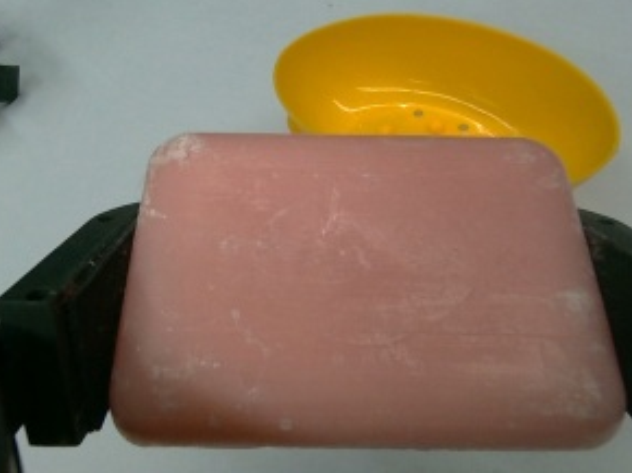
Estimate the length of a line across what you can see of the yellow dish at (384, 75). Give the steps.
True span ≈ 12.4 cm
Edge pixels: (279, 57), (615, 120)
Span in the image = √((615 - 279)² + (120 - 57)²) = 342 px
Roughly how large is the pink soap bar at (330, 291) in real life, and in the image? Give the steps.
True span ≈ 7.4 cm
Edge pixels: (128, 289), (599, 294)
Span in the image = √((599 - 128)² + (294 - 289)²) = 471 px
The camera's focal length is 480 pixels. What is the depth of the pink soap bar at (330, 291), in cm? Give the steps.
Depth = focal length · true span / span in the image = 480 · 7.4 / 471 = 7.5 cm
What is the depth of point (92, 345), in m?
0.070
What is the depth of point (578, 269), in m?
0.075
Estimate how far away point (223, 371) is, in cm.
6.8
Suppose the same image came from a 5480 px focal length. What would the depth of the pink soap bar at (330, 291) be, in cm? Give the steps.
Depth = focal length · true span / span in the image = 5480 · 7.4 / 471 = 86.1 cm
